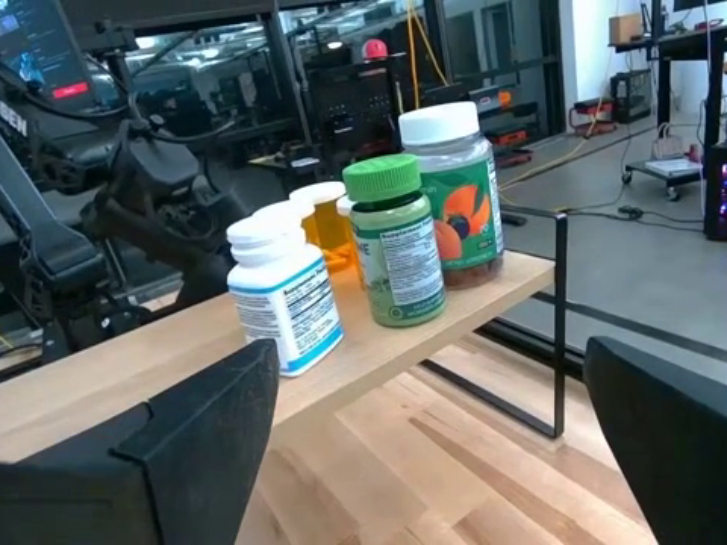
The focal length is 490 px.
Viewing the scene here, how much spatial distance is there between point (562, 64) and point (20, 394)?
17.181 ft

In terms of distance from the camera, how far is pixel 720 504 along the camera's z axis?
66 millimetres

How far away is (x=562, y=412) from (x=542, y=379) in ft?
0.223

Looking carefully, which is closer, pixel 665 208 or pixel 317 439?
pixel 317 439

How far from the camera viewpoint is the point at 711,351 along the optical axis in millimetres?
1656

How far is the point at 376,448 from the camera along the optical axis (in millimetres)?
416

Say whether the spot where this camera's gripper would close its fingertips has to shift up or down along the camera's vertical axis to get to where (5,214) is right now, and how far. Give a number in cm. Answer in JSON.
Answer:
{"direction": "up", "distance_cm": 8.9}

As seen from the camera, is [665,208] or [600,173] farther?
[600,173]

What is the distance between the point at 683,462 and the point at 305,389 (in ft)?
0.689

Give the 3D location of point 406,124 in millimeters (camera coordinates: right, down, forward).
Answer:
(28, -95, 315)

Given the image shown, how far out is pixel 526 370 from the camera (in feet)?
1.537

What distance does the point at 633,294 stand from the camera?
2129 millimetres

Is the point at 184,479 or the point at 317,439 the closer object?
the point at 184,479

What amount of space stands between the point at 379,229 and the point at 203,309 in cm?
18.8

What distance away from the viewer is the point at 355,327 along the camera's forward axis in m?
0.314

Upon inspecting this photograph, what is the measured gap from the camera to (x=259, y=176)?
3575mm

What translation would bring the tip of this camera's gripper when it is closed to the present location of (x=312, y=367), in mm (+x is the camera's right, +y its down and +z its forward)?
(-46, 35, 173)

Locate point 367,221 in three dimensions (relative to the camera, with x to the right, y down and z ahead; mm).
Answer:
(3, -29, 283)

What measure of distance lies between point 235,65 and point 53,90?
271.4 cm

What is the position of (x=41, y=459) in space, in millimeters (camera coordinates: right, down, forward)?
(-38, 22, 60)

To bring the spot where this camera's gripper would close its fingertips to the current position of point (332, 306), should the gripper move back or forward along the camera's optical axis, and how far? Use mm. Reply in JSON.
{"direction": "forward", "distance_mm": 183}

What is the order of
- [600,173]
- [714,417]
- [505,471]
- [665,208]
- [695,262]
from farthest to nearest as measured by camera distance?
[600,173], [665,208], [695,262], [505,471], [714,417]

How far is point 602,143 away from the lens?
4457 mm

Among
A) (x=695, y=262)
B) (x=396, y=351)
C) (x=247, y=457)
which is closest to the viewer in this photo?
(x=247, y=457)

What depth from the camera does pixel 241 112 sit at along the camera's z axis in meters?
3.522

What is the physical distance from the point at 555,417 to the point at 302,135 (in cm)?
353.5

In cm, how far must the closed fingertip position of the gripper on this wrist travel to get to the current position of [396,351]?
17.4
